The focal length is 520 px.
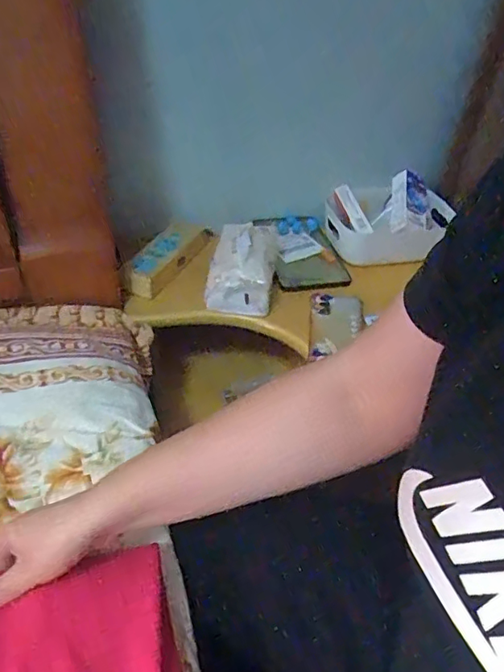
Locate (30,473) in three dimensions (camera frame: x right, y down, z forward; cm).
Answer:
(-21.6, 13.4, 51.2)

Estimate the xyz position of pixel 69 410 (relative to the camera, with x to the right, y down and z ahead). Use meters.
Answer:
(-0.192, 0.078, 0.552)

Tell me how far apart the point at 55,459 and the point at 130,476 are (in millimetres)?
171

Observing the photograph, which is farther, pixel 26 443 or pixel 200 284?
pixel 200 284

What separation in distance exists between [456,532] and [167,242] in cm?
64.8

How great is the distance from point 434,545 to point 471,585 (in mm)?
26

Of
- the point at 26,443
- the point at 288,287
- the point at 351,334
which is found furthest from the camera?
the point at 288,287

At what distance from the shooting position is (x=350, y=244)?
871mm

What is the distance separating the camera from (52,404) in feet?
1.840

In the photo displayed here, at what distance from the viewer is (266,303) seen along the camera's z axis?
2.507 feet

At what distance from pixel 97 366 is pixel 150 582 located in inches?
10.64

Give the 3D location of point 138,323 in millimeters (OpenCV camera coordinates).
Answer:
(-158, -17, 728)

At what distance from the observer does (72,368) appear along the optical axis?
593 millimetres

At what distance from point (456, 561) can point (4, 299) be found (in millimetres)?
686

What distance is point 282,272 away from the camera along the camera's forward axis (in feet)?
2.717

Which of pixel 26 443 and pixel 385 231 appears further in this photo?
pixel 385 231

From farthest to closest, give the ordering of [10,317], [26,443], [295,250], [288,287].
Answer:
1. [295,250]
2. [288,287]
3. [10,317]
4. [26,443]

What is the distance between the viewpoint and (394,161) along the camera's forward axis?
100.4cm

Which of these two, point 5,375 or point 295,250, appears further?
point 295,250

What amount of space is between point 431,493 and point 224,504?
0.174 m

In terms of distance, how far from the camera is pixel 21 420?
54.8 centimetres

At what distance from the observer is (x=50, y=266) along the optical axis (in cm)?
71.2

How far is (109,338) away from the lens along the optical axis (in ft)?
2.195
